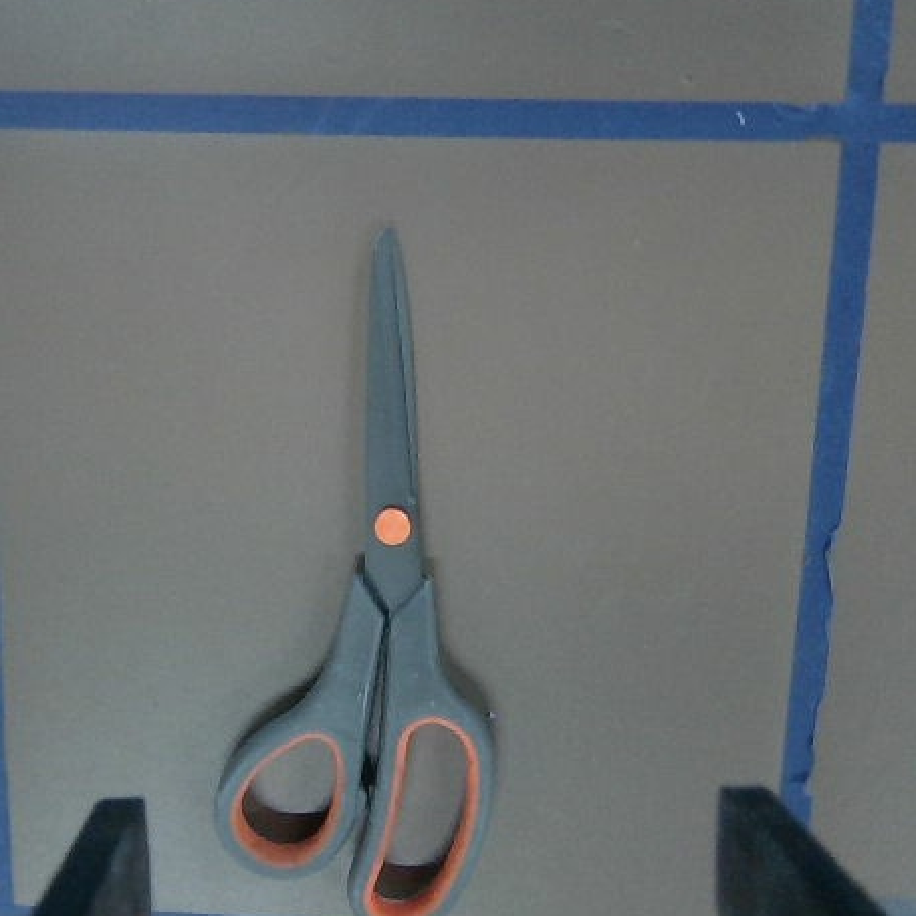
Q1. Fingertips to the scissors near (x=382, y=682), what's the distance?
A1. About 4 in

